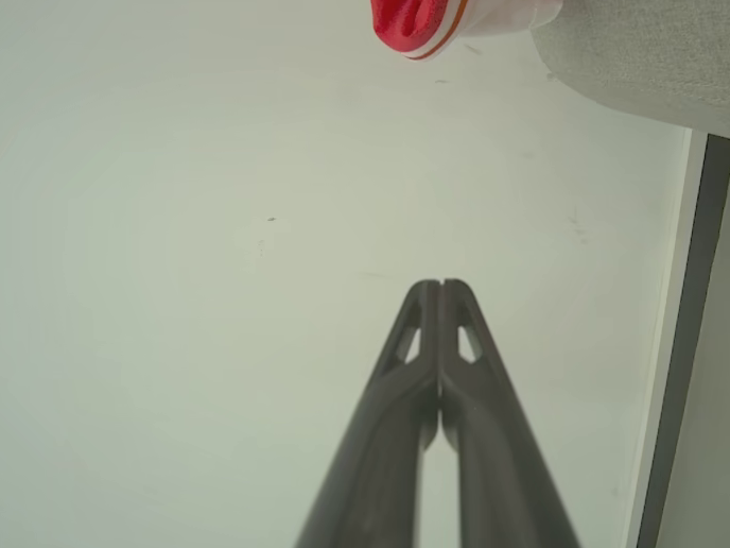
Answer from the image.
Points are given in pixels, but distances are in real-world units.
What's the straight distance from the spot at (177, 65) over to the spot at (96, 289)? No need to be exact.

30 cm

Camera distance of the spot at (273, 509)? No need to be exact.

86 cm

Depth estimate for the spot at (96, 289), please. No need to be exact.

70 cm

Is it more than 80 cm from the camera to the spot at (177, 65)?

nope

